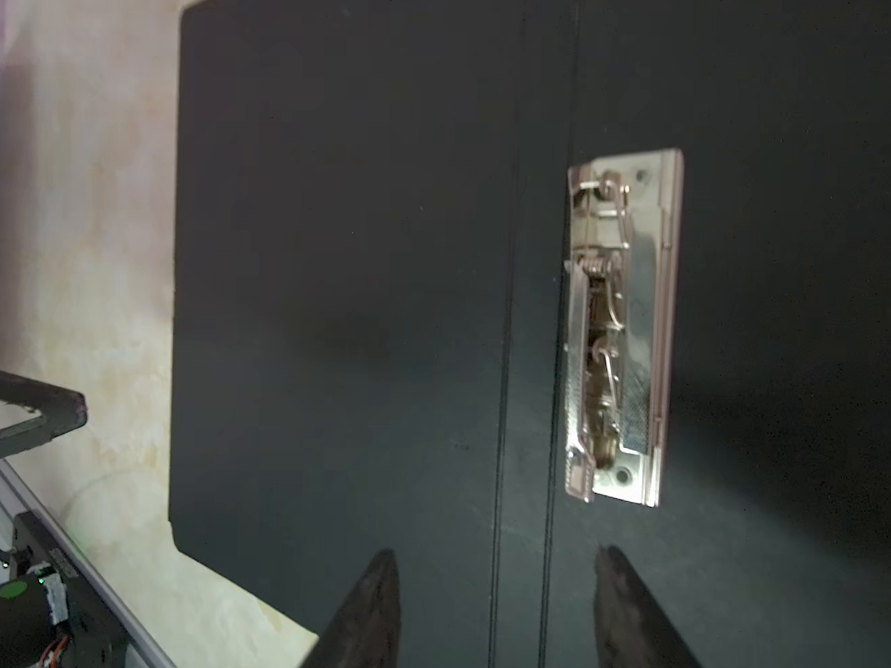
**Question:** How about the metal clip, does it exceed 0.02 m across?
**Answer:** Yes

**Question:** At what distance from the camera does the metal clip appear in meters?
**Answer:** 0.142

